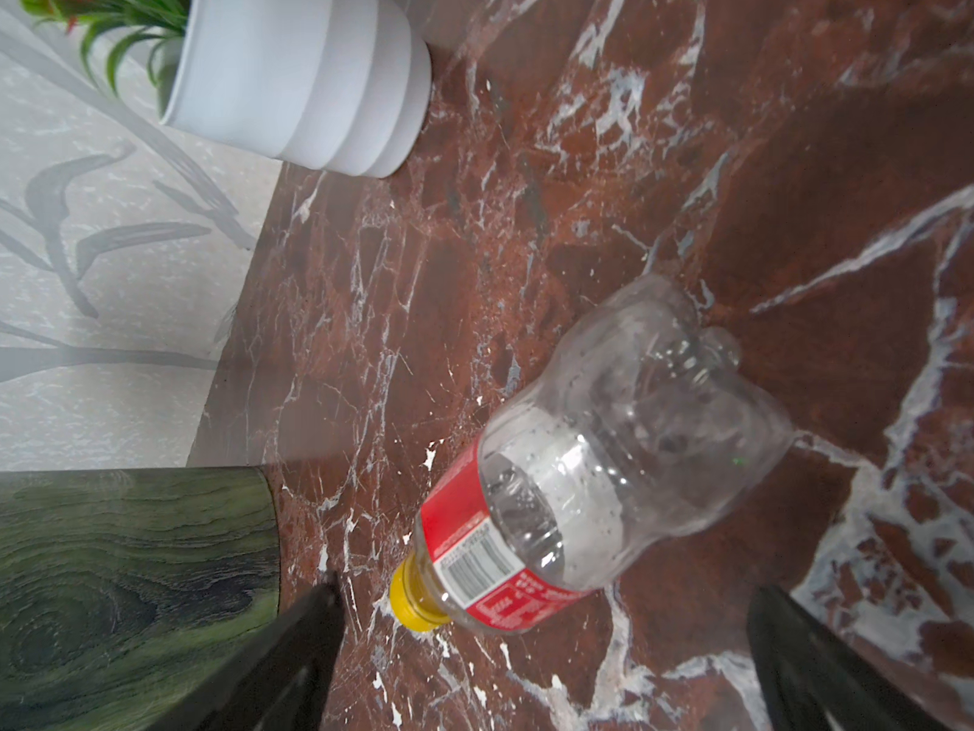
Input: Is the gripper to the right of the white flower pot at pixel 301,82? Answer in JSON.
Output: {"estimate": true}
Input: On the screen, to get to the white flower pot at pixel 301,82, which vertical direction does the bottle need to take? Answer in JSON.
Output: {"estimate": "up"}
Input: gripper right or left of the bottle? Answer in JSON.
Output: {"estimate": "left"}
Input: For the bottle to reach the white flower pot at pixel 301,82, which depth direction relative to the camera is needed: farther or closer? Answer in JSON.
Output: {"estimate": "farther"}
